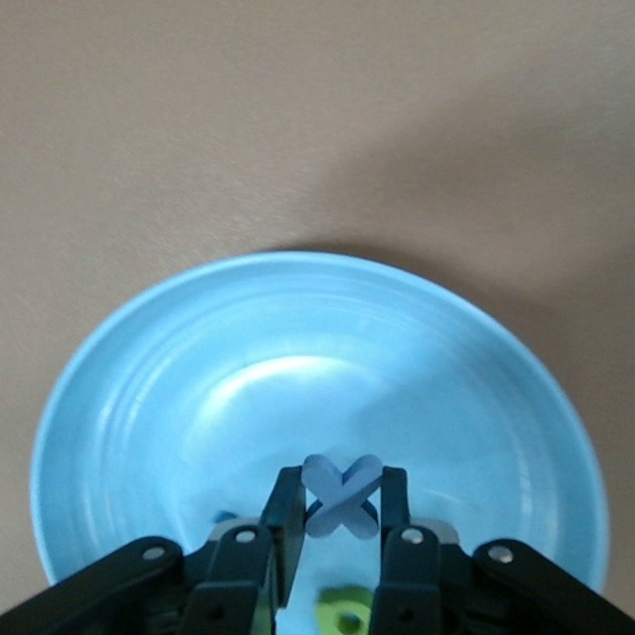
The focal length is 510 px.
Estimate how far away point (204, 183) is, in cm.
17.9
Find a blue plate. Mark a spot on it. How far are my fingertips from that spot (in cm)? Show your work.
Where the fingertips would meet: pixel (341, 517), depth ≈ 16.4 cm
Blue plate: pixel (255, 363), depth ≈ 18.6 cm
Ahead = object depth - fingertip depth = 18.6 - 16.4 = 2.2 cm
Right of the fingertips ≈ -3.2 cm
Down from the fingertips ≈ -4.8 cm
Straight-line distance = sqrt(ahead^2 + right^2 + down^2) = sqrt(2.2^2 + (-3.2)^2 + (-4.8)^2) = 6.2 cm
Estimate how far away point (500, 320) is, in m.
0.180
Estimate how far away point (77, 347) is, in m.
0.197
